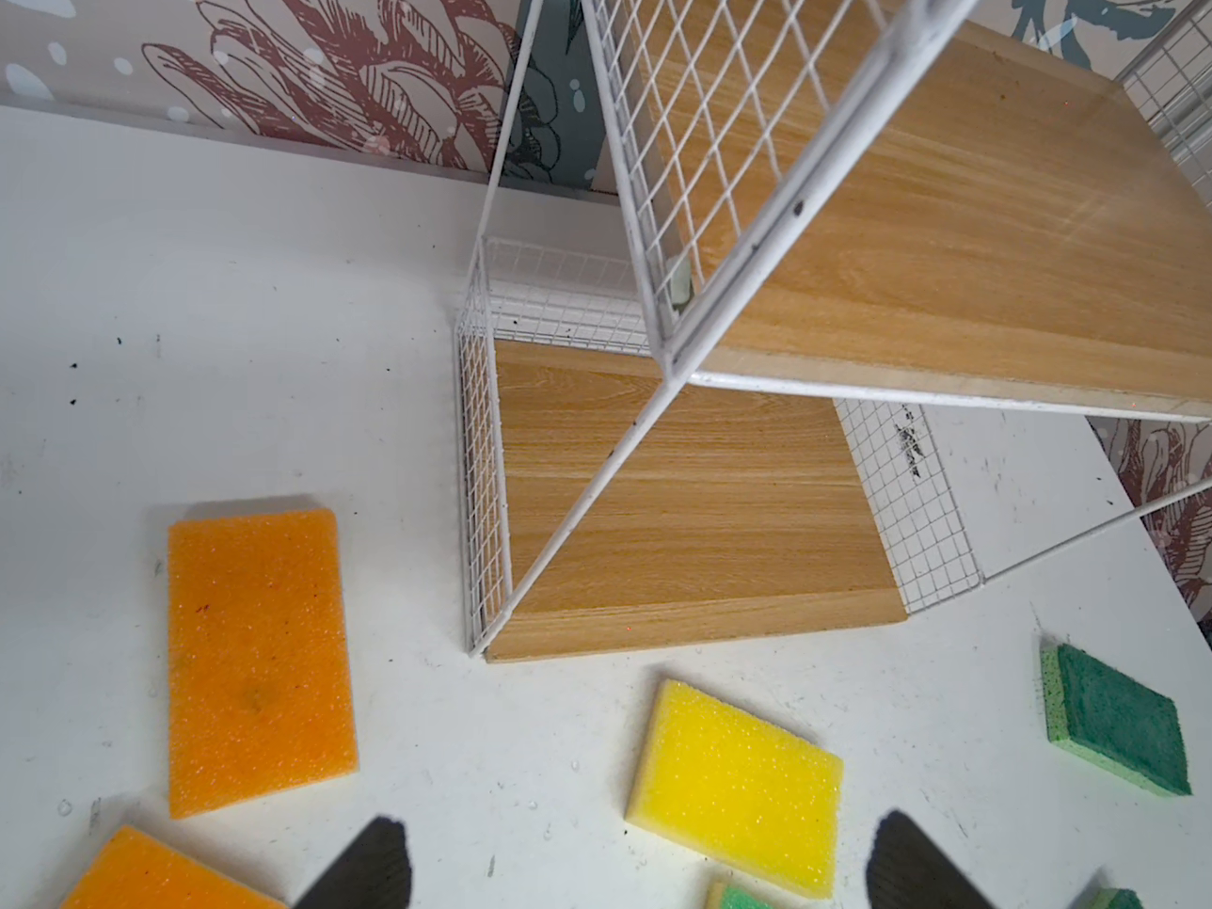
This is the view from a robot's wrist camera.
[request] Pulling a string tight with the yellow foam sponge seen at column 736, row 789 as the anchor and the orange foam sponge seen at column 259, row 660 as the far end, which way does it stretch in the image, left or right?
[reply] Left
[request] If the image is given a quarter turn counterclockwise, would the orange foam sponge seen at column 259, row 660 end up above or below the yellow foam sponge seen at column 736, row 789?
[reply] Below
